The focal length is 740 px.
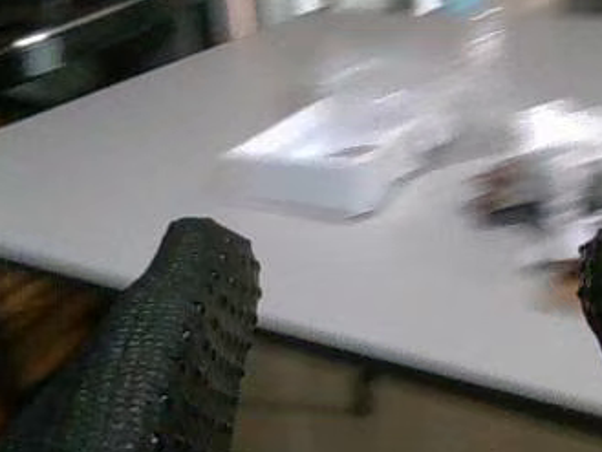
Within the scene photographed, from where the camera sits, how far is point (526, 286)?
0.32 meters

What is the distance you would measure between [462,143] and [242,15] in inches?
20.61

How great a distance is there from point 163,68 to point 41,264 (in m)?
0.39

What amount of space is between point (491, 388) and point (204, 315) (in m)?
0.21

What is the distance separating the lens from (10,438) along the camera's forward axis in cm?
6.4

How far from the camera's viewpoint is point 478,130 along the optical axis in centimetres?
47.3

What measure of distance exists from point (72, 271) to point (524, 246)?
0.23 m

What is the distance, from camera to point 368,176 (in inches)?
16.13

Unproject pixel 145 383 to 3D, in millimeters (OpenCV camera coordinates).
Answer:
(-14, 14, 67)

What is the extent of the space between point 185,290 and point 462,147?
16.21 inches

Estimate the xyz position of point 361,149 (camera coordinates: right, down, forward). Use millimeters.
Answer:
(39, -50, 467)

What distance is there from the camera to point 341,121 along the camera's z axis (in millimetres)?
480

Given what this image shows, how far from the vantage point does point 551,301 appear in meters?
0.31

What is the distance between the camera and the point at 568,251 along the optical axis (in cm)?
33.3

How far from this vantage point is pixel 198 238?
3.66 inches

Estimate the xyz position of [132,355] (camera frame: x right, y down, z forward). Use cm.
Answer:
(-1.5, 1.2, 6.9)

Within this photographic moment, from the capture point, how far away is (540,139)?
354 millimetres
